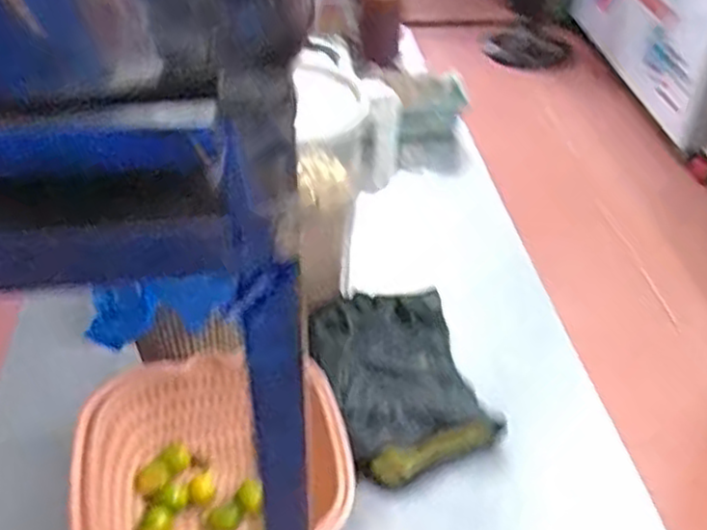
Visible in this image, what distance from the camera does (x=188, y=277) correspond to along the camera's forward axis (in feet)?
2.081

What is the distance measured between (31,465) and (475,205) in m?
0.643

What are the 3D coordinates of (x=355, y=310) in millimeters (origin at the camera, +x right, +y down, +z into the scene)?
(2, 50, 823)

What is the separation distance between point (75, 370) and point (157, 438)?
0.167 m

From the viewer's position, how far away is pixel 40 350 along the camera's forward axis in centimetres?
76.4

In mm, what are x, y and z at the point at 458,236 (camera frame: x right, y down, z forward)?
(147, -40, 1061)

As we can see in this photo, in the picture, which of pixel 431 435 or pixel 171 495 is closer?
pixel 171 495

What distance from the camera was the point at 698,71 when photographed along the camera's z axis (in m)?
2.385

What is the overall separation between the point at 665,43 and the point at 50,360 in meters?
2.482

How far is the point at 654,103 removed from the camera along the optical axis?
8.709 ft

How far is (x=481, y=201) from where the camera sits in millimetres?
1056

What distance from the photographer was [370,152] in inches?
31.77

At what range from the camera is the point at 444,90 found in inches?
45.62

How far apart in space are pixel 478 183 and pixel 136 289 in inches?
22.64

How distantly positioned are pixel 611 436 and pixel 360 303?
0.947 ft

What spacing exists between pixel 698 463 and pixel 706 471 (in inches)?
0.99

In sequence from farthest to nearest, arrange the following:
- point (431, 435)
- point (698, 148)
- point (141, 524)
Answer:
point (698, 148)
point (431, 435)
point (141, 524)

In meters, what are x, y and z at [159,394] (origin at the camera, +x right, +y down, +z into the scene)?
(-0.172, 0.115, 0.673)

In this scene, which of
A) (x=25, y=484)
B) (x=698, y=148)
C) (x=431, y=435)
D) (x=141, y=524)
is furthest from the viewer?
(x=698, y=148)

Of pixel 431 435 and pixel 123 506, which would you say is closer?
pixel 123 506

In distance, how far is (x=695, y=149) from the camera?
2486 mm

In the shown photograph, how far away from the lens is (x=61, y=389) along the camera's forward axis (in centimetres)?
78.5
